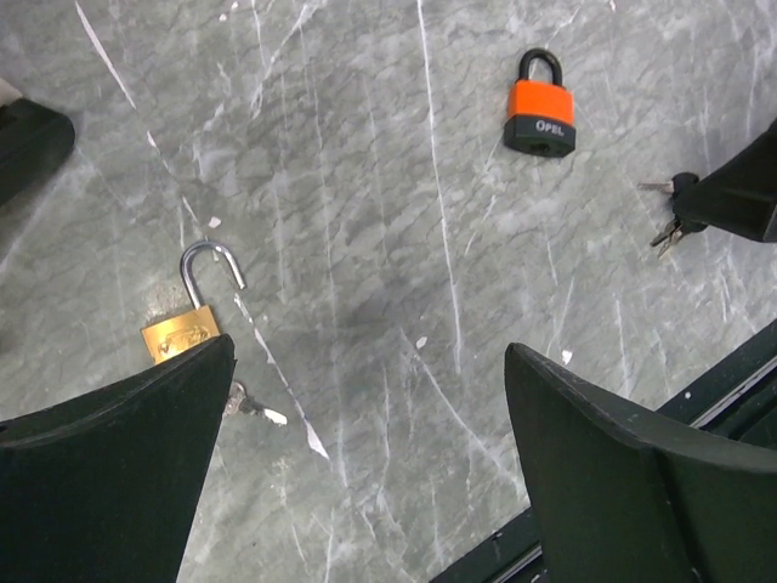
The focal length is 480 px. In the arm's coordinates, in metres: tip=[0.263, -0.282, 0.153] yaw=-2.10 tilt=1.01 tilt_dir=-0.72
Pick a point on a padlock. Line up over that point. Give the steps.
Padlock: at (540, 109)
Where the gripper would land: (311, 345)
Offset right in the image ≈ 0.138 m
Offset up in the image ≈ 0.154 m
Image right, in the arm's axes = (cos(yaw), sin(yaw)) = (cos(-2.10), sin(-2.10)) = (-0.505, -0.863)
Image up, in the arm's axes = (-sin(yaw), cos(yaw)) = (0.863, -0.505)
Move = offset right · image right + offset up · image up = 0.138 · (-0.505, -0.863) + 0.154 · (0.863, -0.505) = (0.063, -0.197) m
Target = tip + move = (0.263, -0.282) + (0.063, -0.197) = (0.326, -0.479) m
Length of the move = √(0.063² + (-0.197)²) = 0.207 m
Lined up to begin with (within 0.02 m)? 0.207 ≥ 0.02, so no
